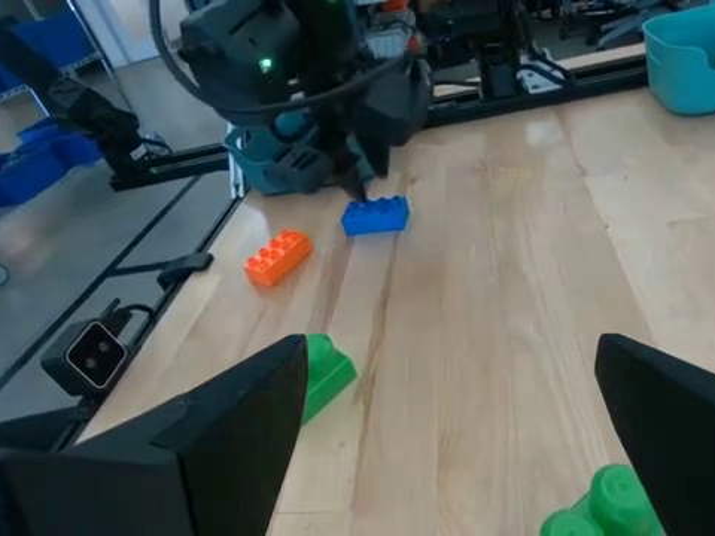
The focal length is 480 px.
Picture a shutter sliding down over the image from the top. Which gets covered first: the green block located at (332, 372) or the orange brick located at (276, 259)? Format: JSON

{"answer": "the orange brick"}

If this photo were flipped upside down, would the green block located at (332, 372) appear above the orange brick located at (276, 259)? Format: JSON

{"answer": "yes"}

